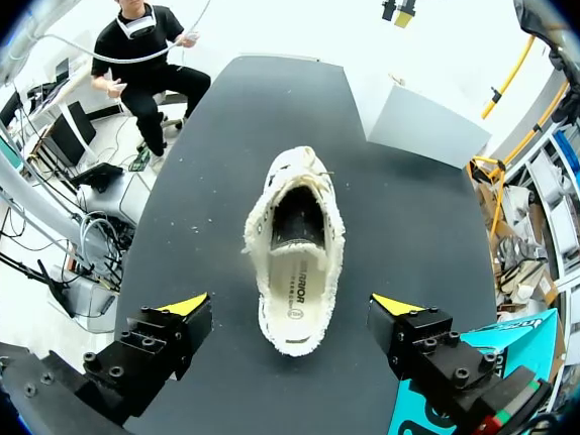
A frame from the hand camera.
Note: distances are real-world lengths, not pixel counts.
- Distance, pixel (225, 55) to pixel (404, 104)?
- They're about 162.2cm apart.
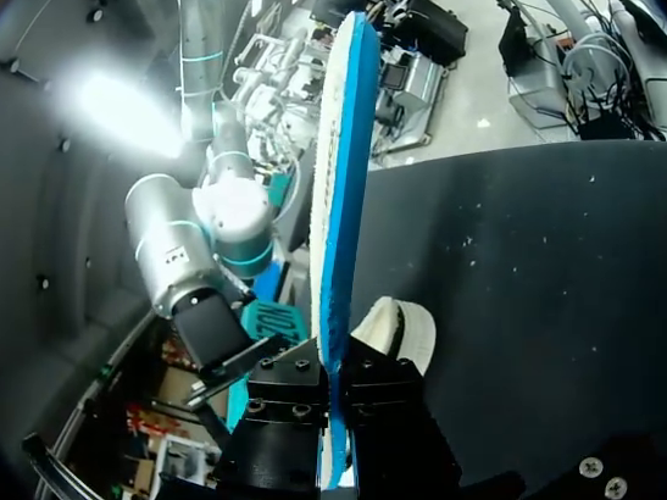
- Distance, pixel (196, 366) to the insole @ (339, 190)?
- They're about 23.4cm apart.
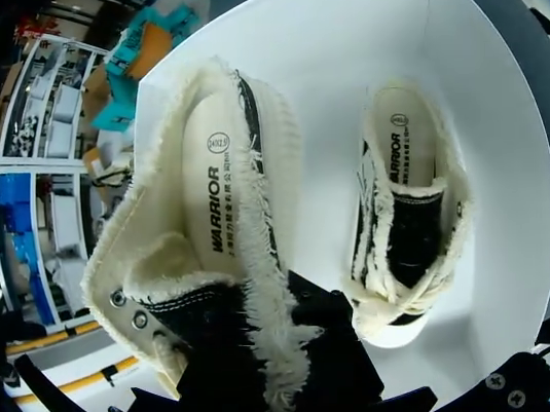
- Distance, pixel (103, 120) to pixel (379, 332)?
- They're about 169.1cm apart.
